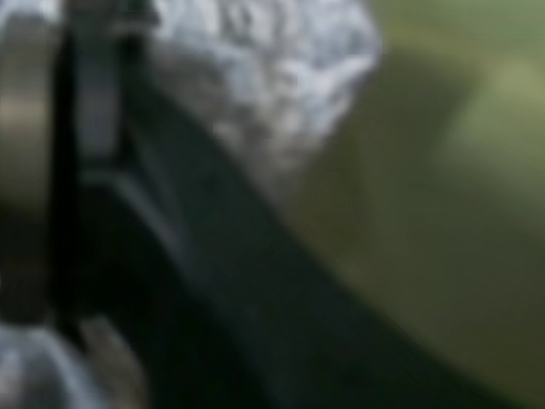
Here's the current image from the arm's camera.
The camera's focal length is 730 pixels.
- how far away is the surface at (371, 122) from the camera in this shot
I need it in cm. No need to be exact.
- 15 cm from the camera.
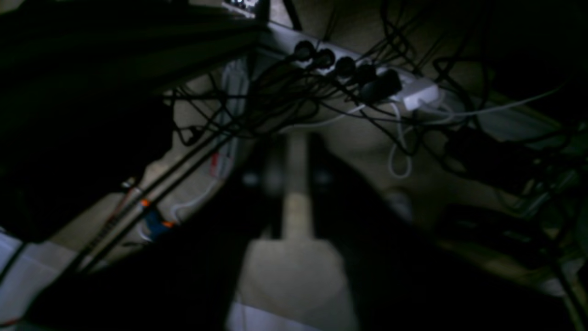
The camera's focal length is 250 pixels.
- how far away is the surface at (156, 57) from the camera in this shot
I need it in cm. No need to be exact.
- 23 cm from the camera.
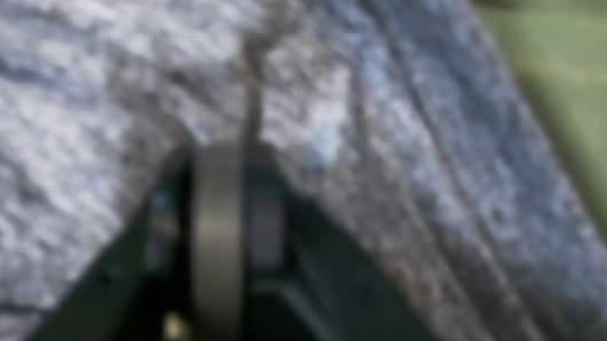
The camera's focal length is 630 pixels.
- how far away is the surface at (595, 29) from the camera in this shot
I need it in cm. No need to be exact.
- 13 cm from the camera.
